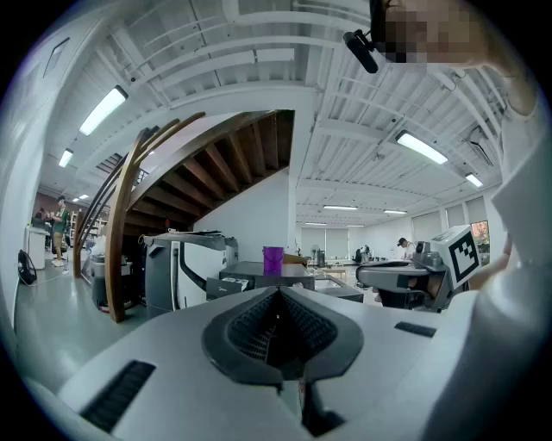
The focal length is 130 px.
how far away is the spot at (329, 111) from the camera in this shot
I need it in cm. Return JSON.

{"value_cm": 126.3}

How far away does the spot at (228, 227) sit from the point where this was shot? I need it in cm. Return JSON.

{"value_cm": 218.5}

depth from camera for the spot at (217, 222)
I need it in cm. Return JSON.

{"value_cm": 220.1}

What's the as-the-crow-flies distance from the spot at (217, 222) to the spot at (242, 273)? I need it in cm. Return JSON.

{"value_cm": 167.4}

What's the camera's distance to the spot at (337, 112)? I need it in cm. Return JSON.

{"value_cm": 125.3}

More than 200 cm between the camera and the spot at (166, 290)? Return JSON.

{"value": false}

